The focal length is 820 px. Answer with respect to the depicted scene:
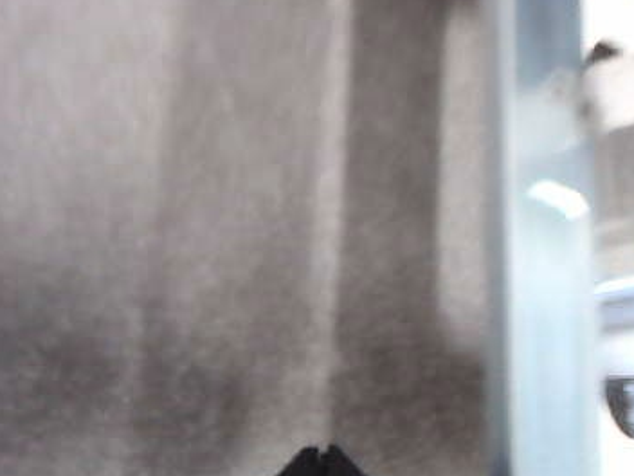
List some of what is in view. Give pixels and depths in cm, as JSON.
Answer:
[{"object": "grey table", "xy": [56, 237], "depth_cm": 13.8}, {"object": "open oven door", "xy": [550, 329], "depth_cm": 14.6}]

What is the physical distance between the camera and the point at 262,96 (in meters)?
0.172

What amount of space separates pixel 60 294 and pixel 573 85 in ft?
0.339

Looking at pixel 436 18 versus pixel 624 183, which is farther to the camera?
pixel 624 183

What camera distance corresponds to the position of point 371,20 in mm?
198

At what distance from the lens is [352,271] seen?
182 mm

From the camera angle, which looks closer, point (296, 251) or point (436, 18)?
point (296, 251)

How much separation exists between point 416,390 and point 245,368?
1.98 inches

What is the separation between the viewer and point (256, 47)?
0.569 feet

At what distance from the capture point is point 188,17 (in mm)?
163

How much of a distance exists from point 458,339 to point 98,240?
0.099 meters

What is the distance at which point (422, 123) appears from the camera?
0.205 meters

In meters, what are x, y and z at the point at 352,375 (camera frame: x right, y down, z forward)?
(0.008, 0.030, 0.178)

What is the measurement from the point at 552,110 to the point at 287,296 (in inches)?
2.48

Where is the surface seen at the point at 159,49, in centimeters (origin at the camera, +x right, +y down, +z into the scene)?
(-3.0, -3.5, 15.8)

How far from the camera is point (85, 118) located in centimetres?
14.5

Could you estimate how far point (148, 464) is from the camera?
0.467 feet

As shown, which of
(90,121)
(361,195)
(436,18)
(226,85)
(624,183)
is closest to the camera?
(90,121)
